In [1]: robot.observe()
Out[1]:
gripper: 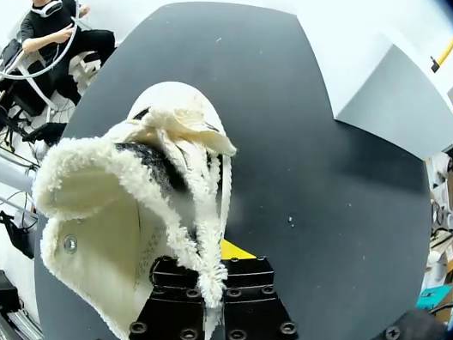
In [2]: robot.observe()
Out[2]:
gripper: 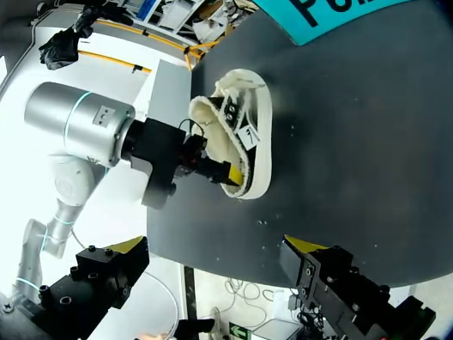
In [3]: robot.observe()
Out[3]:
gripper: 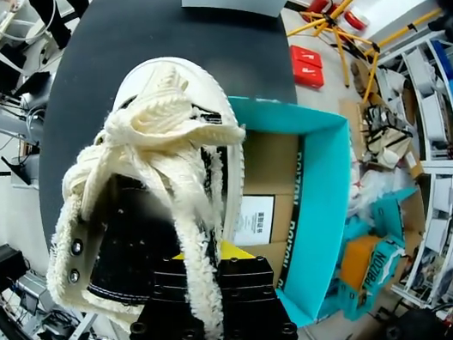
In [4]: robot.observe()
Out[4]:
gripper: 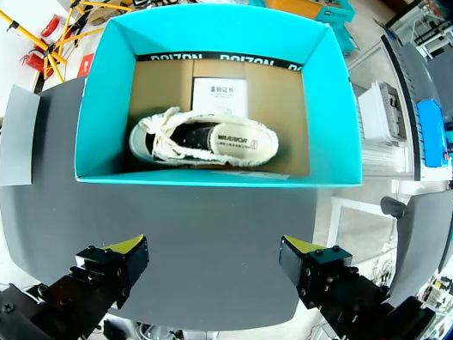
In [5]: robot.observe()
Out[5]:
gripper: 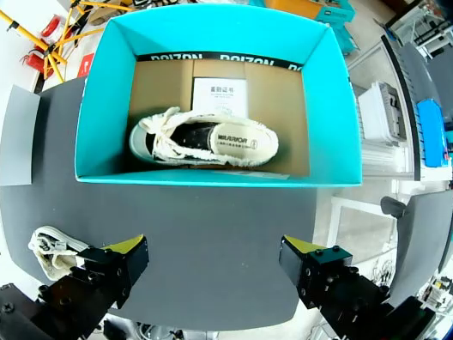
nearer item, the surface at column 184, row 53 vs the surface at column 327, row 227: the surface at column 184, row 53
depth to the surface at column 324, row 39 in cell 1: 21.7 cm
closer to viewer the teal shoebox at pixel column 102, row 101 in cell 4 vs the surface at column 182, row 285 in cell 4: the teal shoebox at pixel column 102, row 101 in cell 4
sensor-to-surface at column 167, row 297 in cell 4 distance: 33.3 cm
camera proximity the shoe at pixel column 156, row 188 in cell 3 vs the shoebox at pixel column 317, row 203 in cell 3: the shoe
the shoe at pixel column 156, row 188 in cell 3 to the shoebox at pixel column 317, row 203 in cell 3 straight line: 32.0 cm
